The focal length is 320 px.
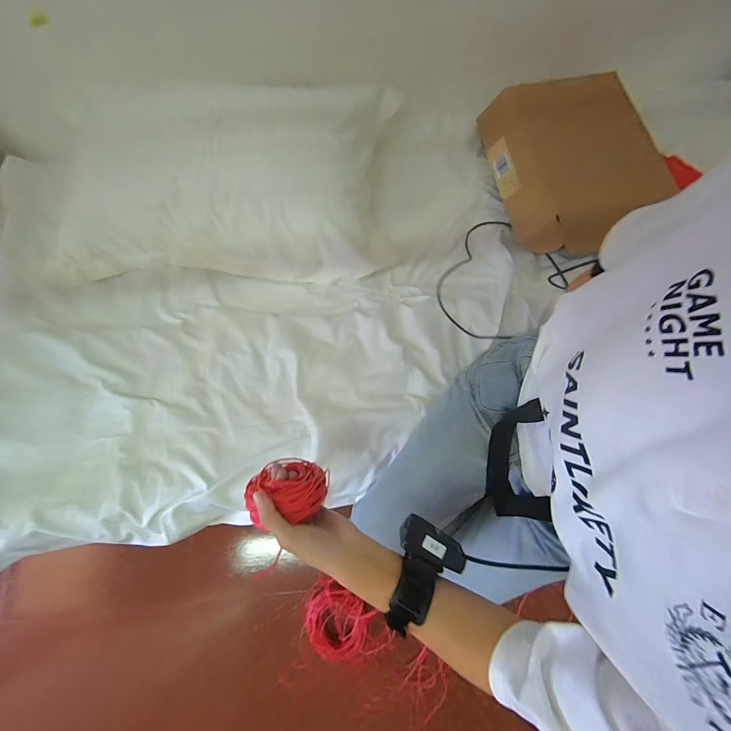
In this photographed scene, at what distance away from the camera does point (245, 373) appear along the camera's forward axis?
64.2cm

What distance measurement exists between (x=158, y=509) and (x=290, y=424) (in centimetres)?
28.0

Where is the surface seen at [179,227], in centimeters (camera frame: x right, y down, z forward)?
(-38.7, -28.6, 66.0)

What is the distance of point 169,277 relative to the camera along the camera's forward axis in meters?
0.75

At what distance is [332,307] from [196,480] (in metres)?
0.43

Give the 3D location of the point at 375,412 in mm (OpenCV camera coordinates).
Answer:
(19, 88, 594)

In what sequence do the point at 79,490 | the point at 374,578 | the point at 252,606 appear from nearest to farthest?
1. the point at 374,578
2. the point at 79,490
3. the point at 252,606

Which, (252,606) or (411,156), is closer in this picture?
(411,156)

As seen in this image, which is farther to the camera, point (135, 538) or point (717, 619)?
point (135, 538)

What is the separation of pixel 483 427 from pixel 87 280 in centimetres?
91.5

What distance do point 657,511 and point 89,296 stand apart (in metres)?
1.01

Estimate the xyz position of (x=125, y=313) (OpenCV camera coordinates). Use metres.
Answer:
(-0.546, -0.118, 0.723)

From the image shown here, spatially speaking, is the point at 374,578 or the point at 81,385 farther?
the point at 81,385

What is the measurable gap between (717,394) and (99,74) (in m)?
1.21

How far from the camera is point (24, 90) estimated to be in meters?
0.72

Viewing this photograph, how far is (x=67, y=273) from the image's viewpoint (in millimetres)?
743

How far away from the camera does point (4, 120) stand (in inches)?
30.12

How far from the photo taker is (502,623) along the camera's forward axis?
0.30 metres

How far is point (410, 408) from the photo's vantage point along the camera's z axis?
1.955 ft

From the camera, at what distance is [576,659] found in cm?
25.5

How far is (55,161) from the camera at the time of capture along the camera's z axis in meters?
0.84

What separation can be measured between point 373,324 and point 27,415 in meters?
0.70

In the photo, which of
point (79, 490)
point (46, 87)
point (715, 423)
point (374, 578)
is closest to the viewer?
point (715, 423)
